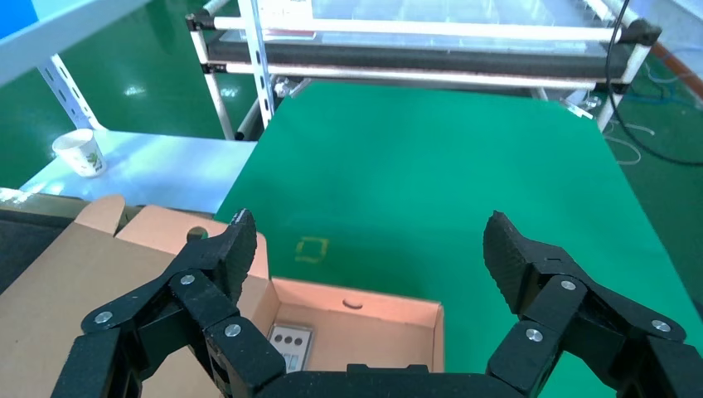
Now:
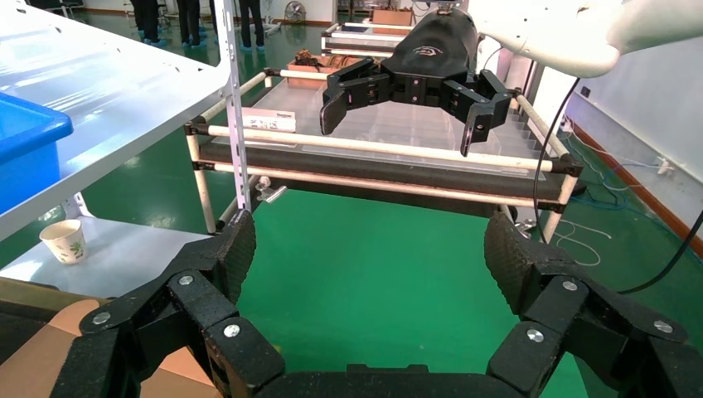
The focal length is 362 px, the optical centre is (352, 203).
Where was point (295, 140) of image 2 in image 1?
[314, 27]
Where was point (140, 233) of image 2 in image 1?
[158, 143]
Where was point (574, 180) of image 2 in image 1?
[645, 51]
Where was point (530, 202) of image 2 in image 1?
[587, 84]
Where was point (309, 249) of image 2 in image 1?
[346, 141]
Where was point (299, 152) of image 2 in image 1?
[319, 44]
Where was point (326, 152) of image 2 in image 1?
[349, 41]
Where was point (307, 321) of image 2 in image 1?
[354, 213]
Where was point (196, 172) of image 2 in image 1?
[207, 77]
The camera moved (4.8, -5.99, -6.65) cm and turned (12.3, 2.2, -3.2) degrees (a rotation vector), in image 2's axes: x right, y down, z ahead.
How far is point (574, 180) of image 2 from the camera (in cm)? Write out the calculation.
In image 1: (645, 51)
Lens distortion: small
Without the rotation = (645, 51) rotated by (-12.3, -2.2, 3.2) degrees = (612, 153)
Shift in x = 612 − 574 = 38 px
Pixels from centre = 612 − 352 = 260 px
Depth = (focal length × move right − pixels from centre × move ahead) / shift = (362 × 4.8 − 260 × (-6.65)) / 38 = (1737.6 − (-1729)) / 38 = 3466.6 / 38 = 91.2 cm
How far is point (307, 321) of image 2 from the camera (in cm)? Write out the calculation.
In image 1: (354, 213)
Lens distortion: small
Without the rotation = (354, 213) rotated by (-12.3, -2.2, 3.2) degrees = (337, 292)
Shift in x = 337 − 307 = 30 px
Pixels from centre = 337 − 352 = -15 px
Depth = (focal length × move right − pixels from centre × move ahead) / shift = (362 × 4.8 − (-15) × (-6.65)) / 30 = (1737.6 − 99.75) / 30 = 1637.85 / 30 = 54.6 cm
